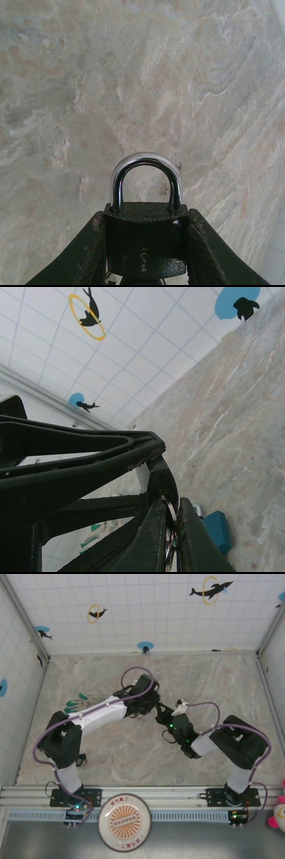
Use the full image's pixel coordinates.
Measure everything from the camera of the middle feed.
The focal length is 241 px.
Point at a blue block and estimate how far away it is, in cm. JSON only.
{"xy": [218, 530], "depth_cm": 21.2}
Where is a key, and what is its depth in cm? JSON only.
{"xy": [169, 509], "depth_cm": 8.8}
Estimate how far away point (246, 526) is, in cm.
20.8
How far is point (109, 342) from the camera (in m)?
0.568
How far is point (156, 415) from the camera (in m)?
0.553
